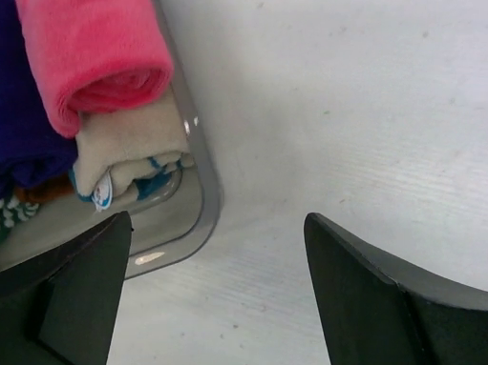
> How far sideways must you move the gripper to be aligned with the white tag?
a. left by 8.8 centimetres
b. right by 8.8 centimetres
a
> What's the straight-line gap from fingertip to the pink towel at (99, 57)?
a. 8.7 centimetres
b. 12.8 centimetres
b
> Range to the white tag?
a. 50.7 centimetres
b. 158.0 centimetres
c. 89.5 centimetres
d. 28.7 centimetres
d
